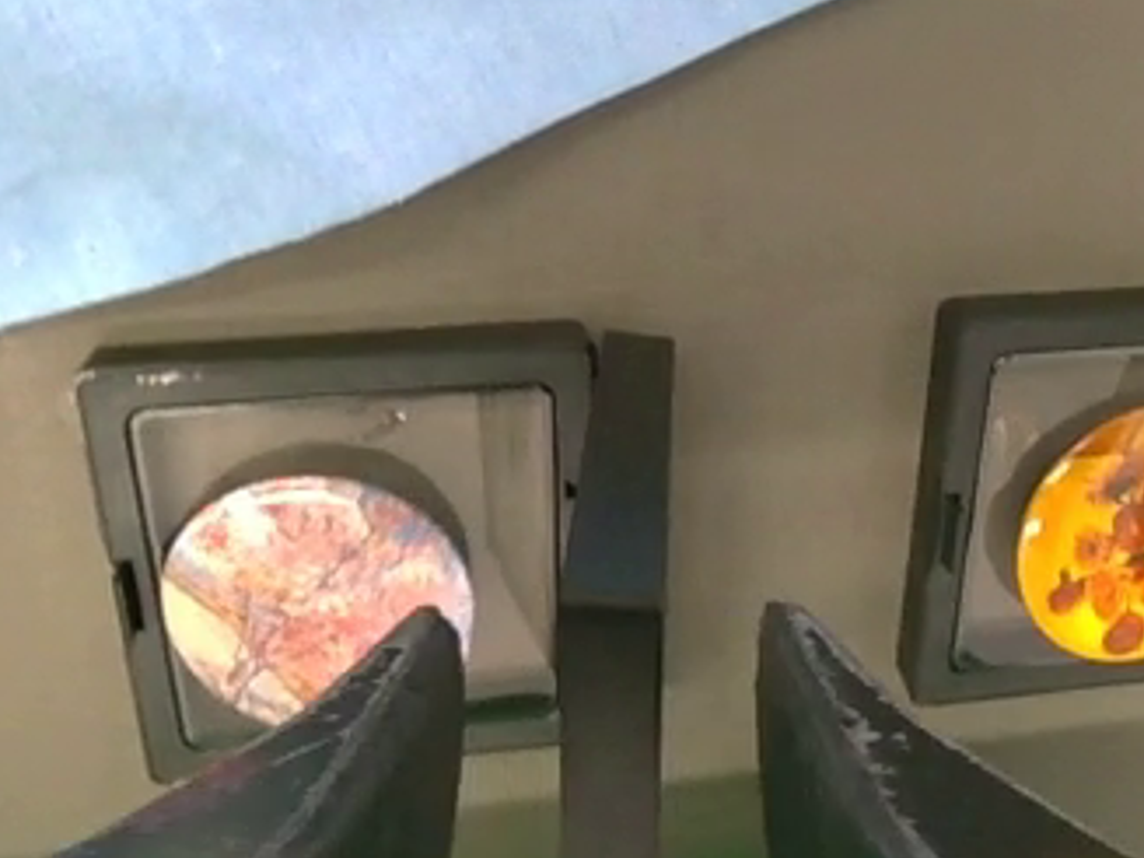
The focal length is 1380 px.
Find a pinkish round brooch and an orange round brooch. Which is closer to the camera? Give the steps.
Pinkish round brooch: at (313, 600), depth ≈ 19.3 cm
Orange round brooch: at (1142, 527), depth ≈ 21.4 cm
Compare the depths: 19.3 < 21.4
Answer: pinkish round brooch
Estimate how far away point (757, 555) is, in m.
0.22
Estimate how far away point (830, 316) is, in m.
0.20
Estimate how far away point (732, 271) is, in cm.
19.8
